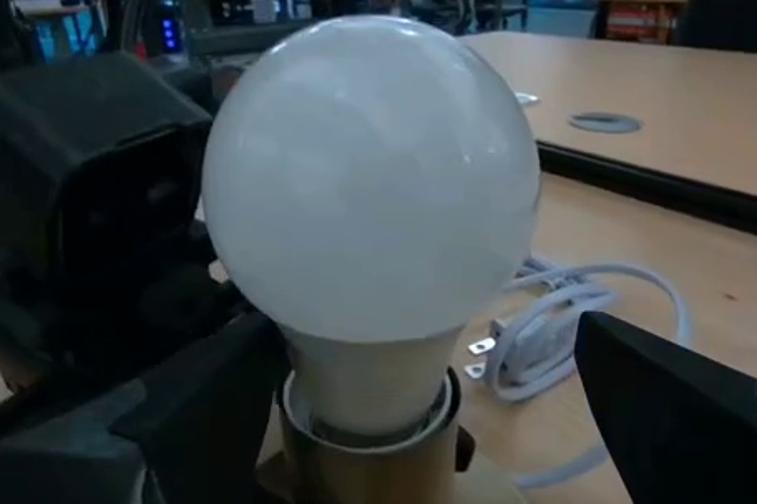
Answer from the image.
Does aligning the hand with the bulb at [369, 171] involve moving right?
No

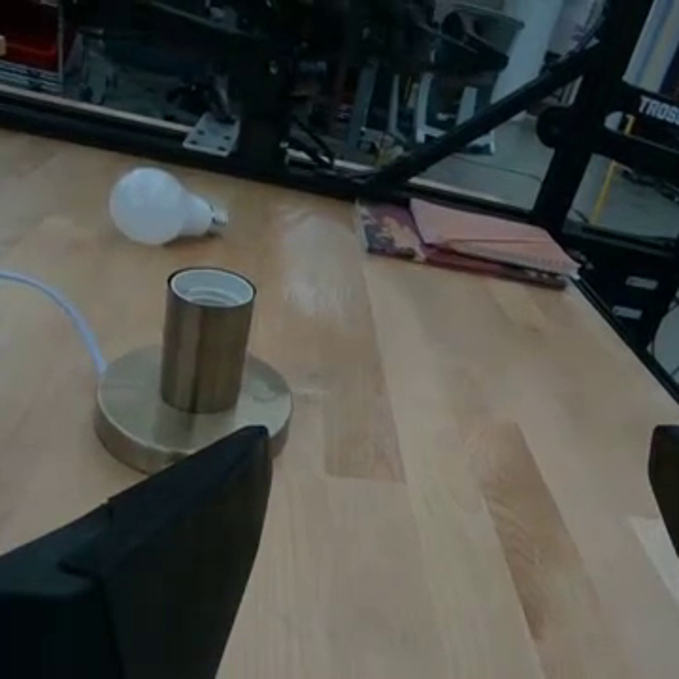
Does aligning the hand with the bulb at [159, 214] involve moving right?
No

